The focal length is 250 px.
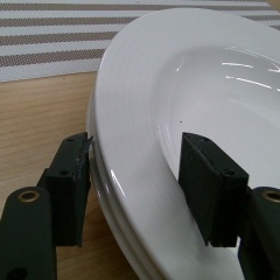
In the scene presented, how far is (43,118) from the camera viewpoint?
0.15 meters

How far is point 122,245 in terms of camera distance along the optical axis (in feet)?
0.27

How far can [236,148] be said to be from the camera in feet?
0.55

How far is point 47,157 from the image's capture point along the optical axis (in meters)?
0.14

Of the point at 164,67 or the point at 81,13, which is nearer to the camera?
the point at 164,67

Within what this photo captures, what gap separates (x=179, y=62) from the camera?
15.3cm

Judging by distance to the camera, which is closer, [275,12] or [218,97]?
[218,97]

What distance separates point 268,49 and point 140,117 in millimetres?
142

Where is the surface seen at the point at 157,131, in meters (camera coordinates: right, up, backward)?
(0.007, 0.004, -0.105)

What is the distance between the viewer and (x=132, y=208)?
7.9 cm

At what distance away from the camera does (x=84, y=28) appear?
0.22 meters

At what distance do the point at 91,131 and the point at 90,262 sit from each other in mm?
65

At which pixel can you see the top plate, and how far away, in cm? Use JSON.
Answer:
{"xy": [227, 93], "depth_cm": 18.8}

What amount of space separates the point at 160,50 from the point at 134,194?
0.09m

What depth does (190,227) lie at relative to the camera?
0.273 feet

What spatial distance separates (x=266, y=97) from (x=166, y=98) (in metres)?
0.10

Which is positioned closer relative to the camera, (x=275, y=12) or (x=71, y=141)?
(x=71, y=141)

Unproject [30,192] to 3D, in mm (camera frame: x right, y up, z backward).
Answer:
(-29, -14, -66)
